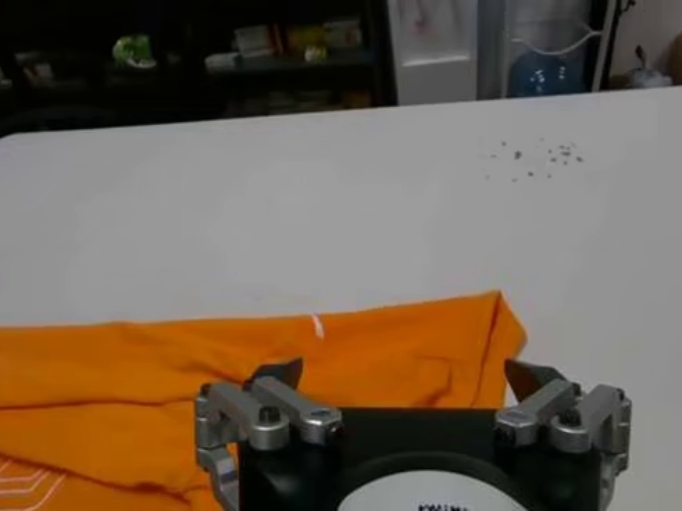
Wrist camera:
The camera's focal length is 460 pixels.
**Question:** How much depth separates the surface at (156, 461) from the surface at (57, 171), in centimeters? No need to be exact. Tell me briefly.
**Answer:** Measured from the camera, the surface at (57, 171) sits behind the surface at (156, 461) by 38 cm.

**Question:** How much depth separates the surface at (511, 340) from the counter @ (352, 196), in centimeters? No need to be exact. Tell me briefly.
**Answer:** Measured from the camera, the counter @ (352, 196) sits behind the surface at (511, 340) by 19 cm.

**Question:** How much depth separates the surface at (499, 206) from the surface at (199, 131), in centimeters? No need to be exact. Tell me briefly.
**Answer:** Measured from the camera, the surface at (199, 131) sits behind the surface at (499, 206) by 26 cm.

